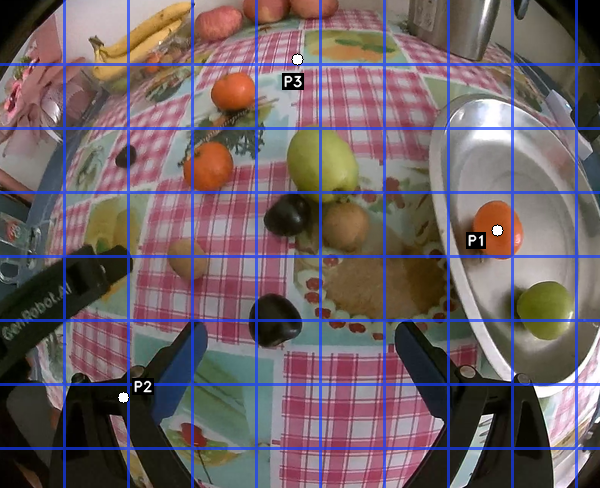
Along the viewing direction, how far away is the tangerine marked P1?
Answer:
The tangerine marked P1 sits about 0.098 m away.
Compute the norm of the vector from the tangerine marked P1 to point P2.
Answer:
Approximately 0.186 m.
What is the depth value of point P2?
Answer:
Looks like 0.045 m.
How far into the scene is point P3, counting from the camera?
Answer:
That's 0.197 m.
